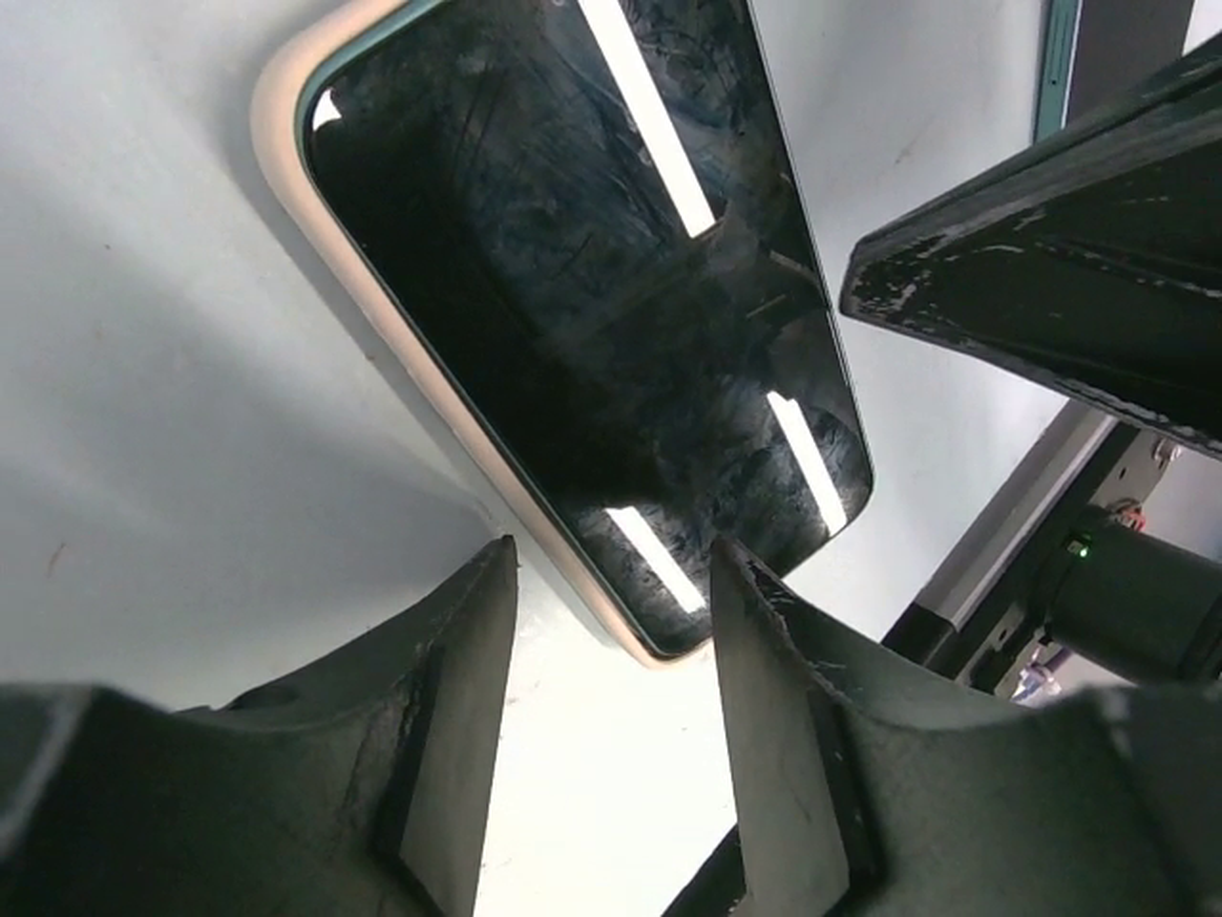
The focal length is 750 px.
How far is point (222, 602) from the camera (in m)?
0.120
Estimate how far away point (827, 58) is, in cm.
15.6
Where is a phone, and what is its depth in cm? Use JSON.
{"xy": [545, 190], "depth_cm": 11.3}
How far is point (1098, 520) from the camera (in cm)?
33.6
